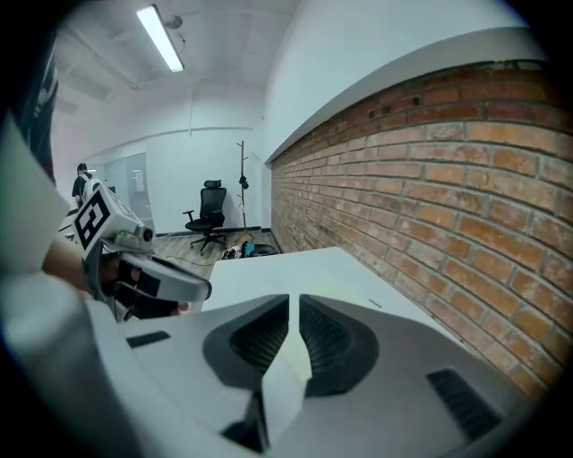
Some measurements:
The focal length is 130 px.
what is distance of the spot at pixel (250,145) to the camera 2.46 metres
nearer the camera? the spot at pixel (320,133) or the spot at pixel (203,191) the spot at pixel (320,133)
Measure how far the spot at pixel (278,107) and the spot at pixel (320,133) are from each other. 0.86 metres
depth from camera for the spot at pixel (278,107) 1.19 metres
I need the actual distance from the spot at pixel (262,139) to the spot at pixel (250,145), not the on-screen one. 0.30 metres
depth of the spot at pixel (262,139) 2.50 metres
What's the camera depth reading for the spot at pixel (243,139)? 2.38 metres
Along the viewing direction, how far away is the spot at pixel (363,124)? 0.45 metres
